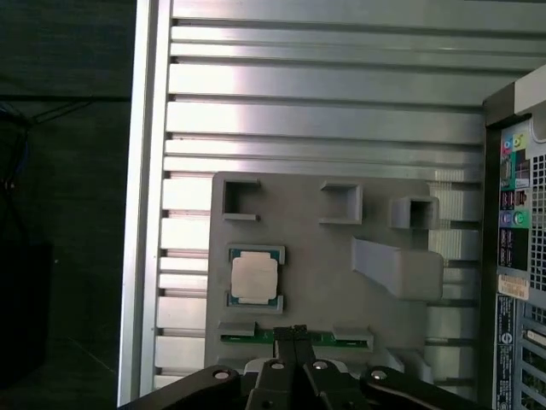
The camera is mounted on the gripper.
What's the distance from my viewpoint to the green strip located at (341, 339)? A rough figure will do. Reply in plain English.
=> The green strip located at (341, 339) lies at roughly 315 millimetres from the camera.
For this image, determine the depth of the slatted metal table located at (324, 82). A rough figure will do. Reply in plain English.
=> Judging by eye, the slatted metal table located at (324, 82) is 348 millimetres from the camera.
Tell me the distance between the camera and the point at (239, 390). A rough figure will do. Reply in plain English.
=> The camera is separated from the point at (239, 390) by 105 millimetres.
Is the point at (508, 311) nearer than 140 millimetres to the camera or not?
=> no
distance from camera to the point at (460, 227)? A rough figure will do. Reply in plain English.
=> The point at (460, 227) lies at roughly 346 millimetres from the camera.
For this image, determine the depth of the point at (508, 259). A rough figure will do. Reply in plain English.
=> Judging by eye, the point at (508, 259) is 309 millimetres from the camera.
